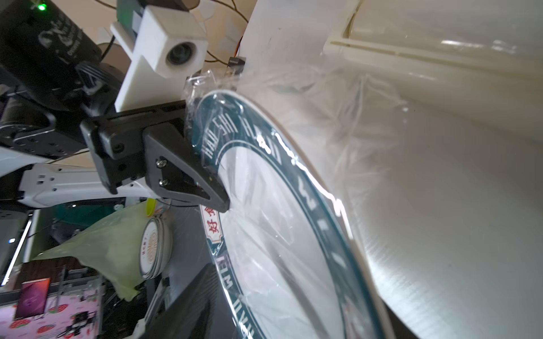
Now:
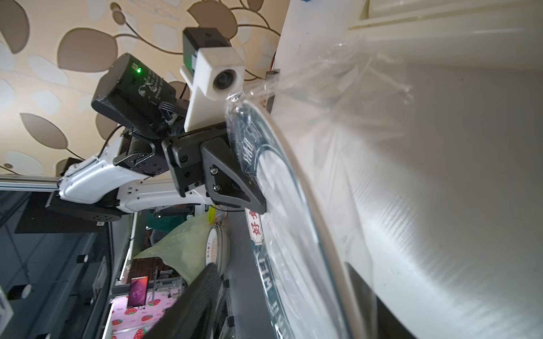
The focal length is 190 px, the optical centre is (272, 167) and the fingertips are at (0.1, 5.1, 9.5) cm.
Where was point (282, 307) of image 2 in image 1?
[246, 305]
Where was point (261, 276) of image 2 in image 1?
[220, 275]
